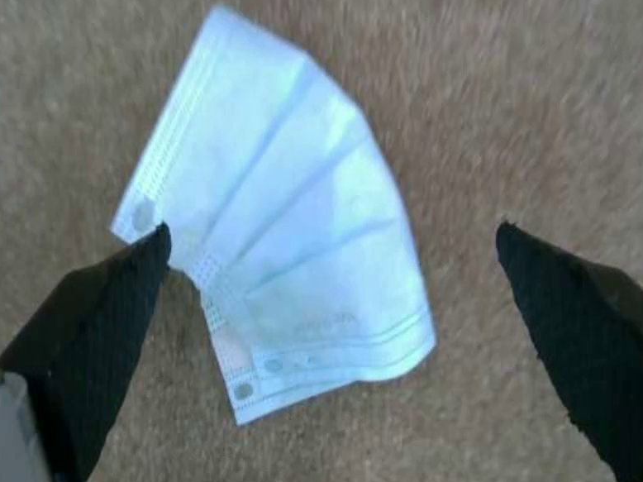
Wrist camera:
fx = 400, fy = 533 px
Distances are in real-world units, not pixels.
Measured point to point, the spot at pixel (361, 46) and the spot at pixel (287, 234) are 6.6 centimetres apart.
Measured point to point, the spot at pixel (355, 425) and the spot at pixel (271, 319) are 4.9 centimetres apart.
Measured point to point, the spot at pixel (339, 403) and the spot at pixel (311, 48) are 11.2 centimetres apart.
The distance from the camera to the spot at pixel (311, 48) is 16.5 centimetres.
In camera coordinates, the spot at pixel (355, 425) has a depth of 16.8 centimetres.
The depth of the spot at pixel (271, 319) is 15.9 centimetres.
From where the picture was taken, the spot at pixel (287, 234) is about 15.4 centimetres away.
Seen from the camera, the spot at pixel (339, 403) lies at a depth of 16.8 centimetres.
